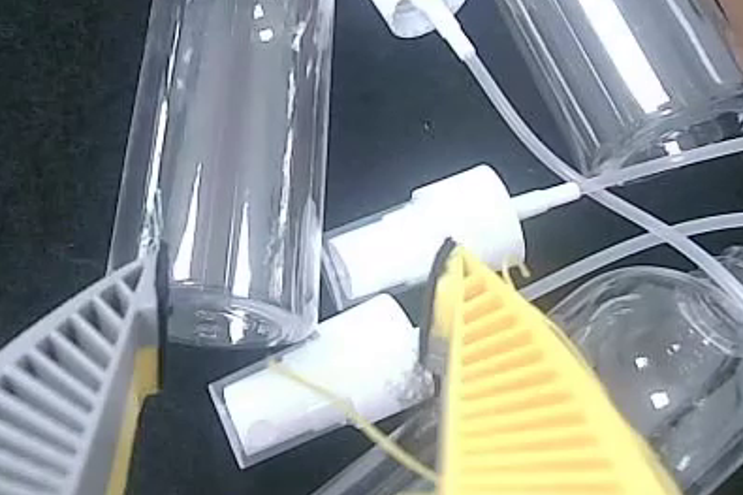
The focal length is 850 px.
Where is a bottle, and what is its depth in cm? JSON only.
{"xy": [222, 179], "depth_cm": 17.6}
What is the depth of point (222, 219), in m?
0.172
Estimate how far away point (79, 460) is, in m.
0.087
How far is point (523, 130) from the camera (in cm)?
21.3
